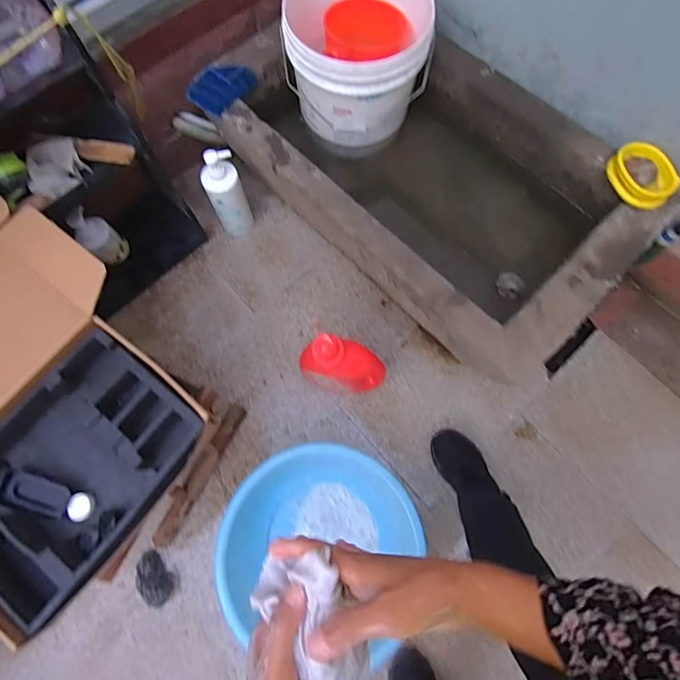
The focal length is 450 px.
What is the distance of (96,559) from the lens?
0.651 meters

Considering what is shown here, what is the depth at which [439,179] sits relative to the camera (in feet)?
3.487

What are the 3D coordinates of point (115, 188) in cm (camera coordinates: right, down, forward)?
(-53.5, -36.3, 101.8)

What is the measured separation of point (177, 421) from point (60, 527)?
21.4cm

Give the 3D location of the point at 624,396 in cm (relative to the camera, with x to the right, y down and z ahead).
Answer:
(65.0, 12.3, 106.0)

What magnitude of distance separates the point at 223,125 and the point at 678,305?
3.696 ft

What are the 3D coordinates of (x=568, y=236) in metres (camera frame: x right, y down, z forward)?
(0.526, -0.243, 1.026)

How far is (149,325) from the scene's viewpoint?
107.8cm

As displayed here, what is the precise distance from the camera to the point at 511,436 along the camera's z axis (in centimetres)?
103.1

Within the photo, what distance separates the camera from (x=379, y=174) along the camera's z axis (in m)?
1.127

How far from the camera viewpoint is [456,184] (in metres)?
1.045

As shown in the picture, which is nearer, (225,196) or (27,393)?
(27,393)

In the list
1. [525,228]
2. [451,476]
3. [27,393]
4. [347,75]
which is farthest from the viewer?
[525,228]

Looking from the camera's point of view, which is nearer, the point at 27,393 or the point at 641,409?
the point at 27,393

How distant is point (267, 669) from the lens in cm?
32.5

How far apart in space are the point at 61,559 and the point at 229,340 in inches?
21.59

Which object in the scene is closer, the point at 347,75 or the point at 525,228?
the point at 347,75

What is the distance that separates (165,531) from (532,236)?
1029 mm

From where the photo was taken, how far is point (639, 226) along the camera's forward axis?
83.2 cm

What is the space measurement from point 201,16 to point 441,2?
534mm

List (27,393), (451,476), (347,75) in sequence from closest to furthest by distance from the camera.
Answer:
(27,393) → (347,75) → (451,476)

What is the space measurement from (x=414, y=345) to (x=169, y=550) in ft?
2.237

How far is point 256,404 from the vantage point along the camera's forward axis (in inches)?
41.11
